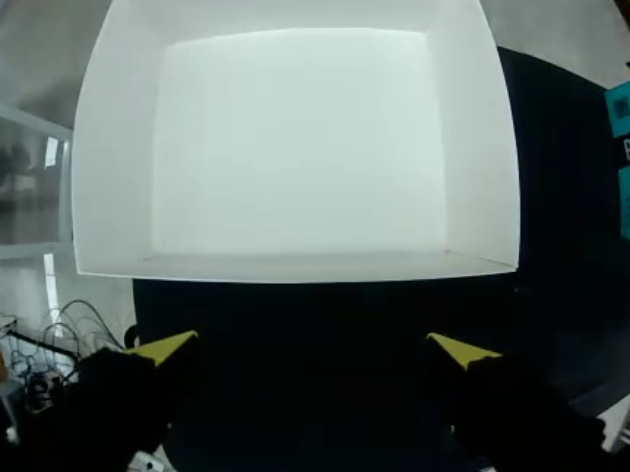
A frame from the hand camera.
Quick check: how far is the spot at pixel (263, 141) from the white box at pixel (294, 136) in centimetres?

~3.6 centimetres.

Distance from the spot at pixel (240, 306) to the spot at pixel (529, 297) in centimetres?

~39.7 centimetres.

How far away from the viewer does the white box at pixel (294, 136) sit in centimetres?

~34.5 centimetres.

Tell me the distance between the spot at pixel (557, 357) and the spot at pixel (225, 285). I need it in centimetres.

~52.8 centimetres.

